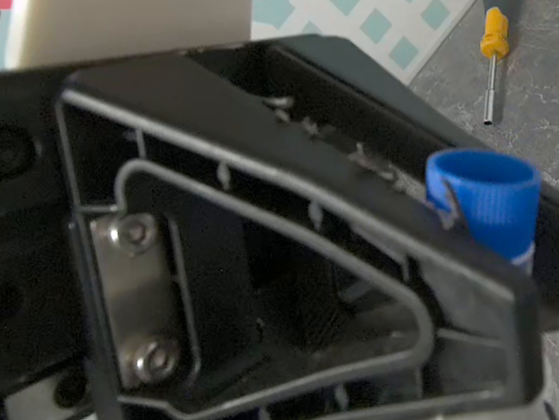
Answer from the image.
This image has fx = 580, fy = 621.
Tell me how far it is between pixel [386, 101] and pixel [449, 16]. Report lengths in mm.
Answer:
About 637 mm.
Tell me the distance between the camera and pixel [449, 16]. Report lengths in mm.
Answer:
About 675 mm.
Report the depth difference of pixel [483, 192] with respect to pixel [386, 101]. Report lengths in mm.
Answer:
About -29 mm.
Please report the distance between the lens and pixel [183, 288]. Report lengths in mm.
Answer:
About 110 mm.
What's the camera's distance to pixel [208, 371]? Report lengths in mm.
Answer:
About 114 mm.
